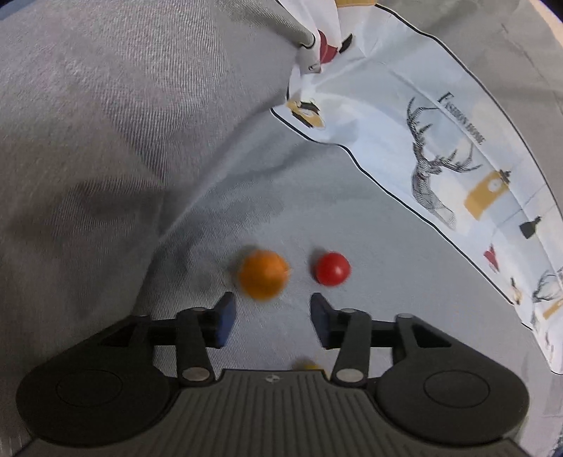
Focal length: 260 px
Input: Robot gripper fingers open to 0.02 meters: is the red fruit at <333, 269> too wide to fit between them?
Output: yes
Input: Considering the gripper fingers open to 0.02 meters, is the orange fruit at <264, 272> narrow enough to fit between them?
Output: no
